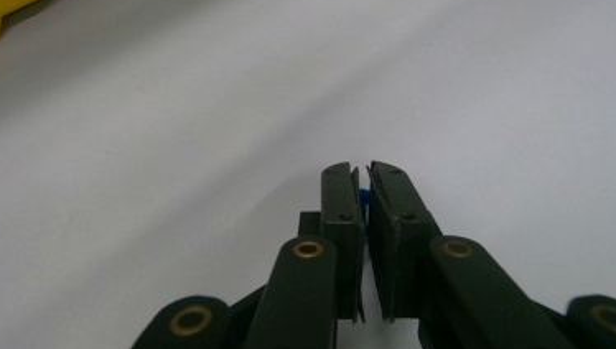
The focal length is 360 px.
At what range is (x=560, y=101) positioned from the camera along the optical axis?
0.12 meters

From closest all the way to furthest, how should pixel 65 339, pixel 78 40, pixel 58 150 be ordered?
pixel 65 339 < pixel 58 150 < pixel 78 40

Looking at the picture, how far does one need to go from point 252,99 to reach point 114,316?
8.2cm

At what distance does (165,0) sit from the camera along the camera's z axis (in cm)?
16.1

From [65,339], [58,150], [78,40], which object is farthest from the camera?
[78,40]

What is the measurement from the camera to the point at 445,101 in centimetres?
12.7

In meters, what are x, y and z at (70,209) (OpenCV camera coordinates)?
(-0.077, 0.012, 0.119)

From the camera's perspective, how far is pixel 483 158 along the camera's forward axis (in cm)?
11.6

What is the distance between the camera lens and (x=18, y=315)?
10.6cm

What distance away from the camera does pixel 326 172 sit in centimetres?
10.8

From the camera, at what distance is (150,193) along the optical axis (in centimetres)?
11.9

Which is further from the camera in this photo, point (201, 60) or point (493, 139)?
point (201, 60)

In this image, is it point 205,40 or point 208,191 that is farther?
point 205,40

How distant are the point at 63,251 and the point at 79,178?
2.5cm

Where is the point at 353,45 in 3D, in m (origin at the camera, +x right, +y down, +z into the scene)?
(0.018, -0.052, 0.142)

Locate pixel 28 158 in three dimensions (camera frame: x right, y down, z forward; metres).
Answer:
(-0.098, -0.006, 0.129)

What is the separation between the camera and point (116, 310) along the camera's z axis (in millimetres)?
104

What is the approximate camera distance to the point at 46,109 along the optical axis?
0.14 metres

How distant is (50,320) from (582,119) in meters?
0.18

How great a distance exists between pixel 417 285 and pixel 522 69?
107 millimetres

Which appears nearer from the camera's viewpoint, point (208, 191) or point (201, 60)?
point (208, 191)

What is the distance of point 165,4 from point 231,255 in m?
0.12

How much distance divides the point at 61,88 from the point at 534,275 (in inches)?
7.02
